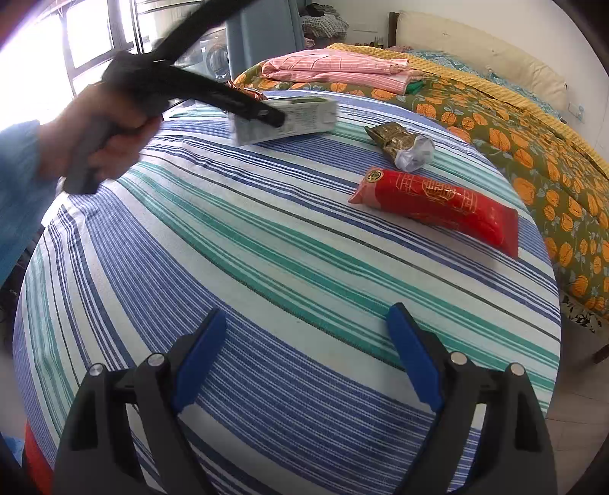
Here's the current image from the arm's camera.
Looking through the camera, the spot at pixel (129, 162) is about 15 cm away.
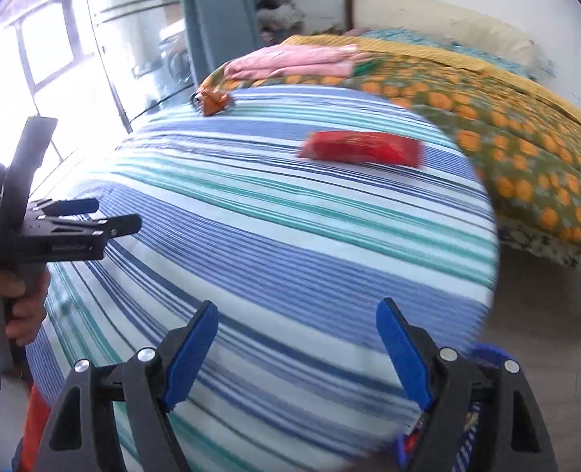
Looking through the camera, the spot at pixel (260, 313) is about 15 cm away.
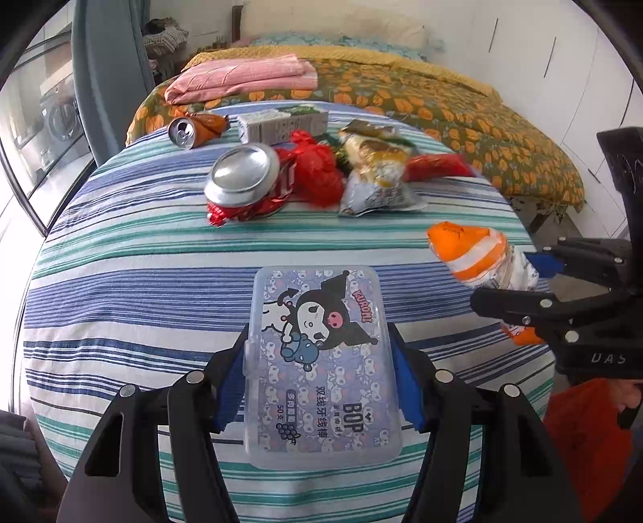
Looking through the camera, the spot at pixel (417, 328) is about 16 cm away.
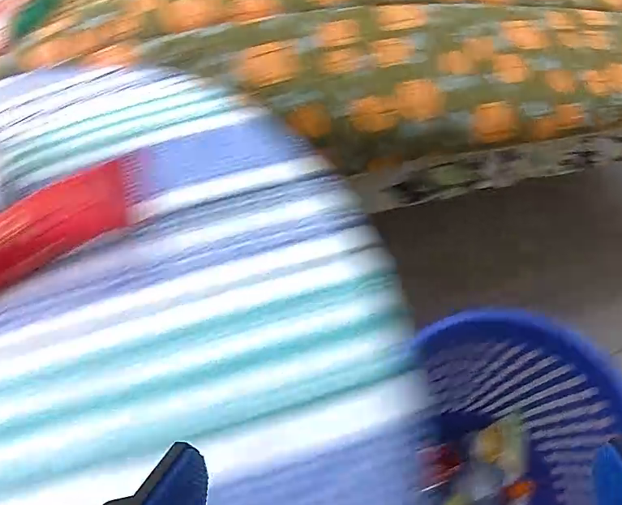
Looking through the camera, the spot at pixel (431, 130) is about 48 cm away.
